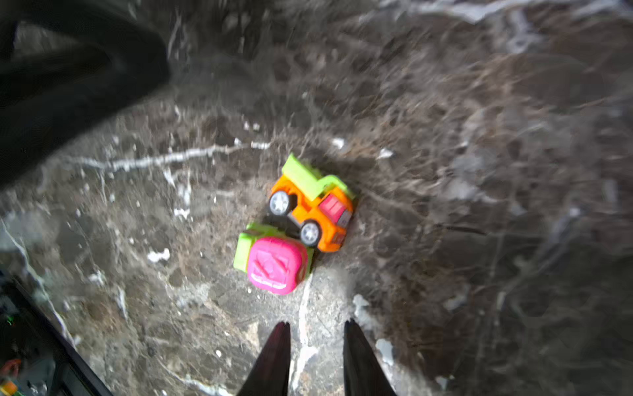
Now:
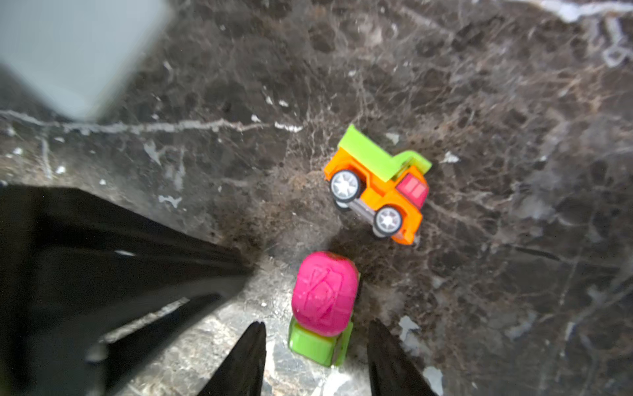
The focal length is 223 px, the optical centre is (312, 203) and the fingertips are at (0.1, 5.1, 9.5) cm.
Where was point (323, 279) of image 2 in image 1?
[271, 259]
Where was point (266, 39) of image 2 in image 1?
[242, 78]
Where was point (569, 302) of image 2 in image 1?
[499, 273]
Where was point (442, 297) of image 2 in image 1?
[386, 276]
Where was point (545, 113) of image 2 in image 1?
[462, 103]
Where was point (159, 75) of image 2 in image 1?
[171, 118]
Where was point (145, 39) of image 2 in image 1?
[160, 92]
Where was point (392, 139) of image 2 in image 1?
[338, 143]
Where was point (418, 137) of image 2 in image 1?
[358, 139]
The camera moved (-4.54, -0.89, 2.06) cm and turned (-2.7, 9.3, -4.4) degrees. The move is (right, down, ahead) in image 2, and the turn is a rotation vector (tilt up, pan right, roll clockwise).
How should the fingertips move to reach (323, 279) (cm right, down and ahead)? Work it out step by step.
In image 1: (271, 259)
Lens distortion: small
Without the rotation = (271, 259) rotated by (2.7, -9.3, 4.4) degrees = (229, 245)
Parallax in x = 229 - 323 = -94 px
Pixels from centre = 229 - 312 = -83 px
Depth = (focal length * move right - pixels from centre * move ahead) / parallax = (223 * (-4.54) - (-83) * 2.06) / (-94) = (-1012.42 - (-170.98)) / (-94) = -841.44 / (-94) = 9.0 cm
Right of the camera ~ 0.4 cm
Down from the camera ~ 2.8 cm
Offset = (right, down, depth) - fingertips = (0.4, 2.8, 9.0) - (0.1, 5.1, 9.5) = (0.3, -2.3, -0.5) cm
Would the fingertips close on that exact spot? no
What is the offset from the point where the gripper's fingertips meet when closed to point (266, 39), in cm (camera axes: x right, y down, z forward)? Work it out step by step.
In image 1: (242, 78)
Lens distortion: small
Without the rotation = (242, 78) rotated by (2.7, -9.3, 4.4) degrees = (208, 48)
Parallax in x = 208 - 266 = -58 px
Pixels from centre = 208 - 312 = -104 px
Depth = (focal length * move right - pixels from centre * move ahead) / parallax = (223 * (-4.54) - (-104) * 2.06) / (-58) = (-1012.42 - (-214.24)) / (-58) = -798.18 / (-58) = 13.8 cm
Right of the camera ~ -2.9 cm
Down from the camera ~ -9.5 cm
Offset = (right, down, depth) - fingertips = (-2.9, -9.5, 13.8) - (0.1, 5.1, 9.5) = (-3.0, -14.6, 4.3) cm
Would the fingertips close on that exact spot? no
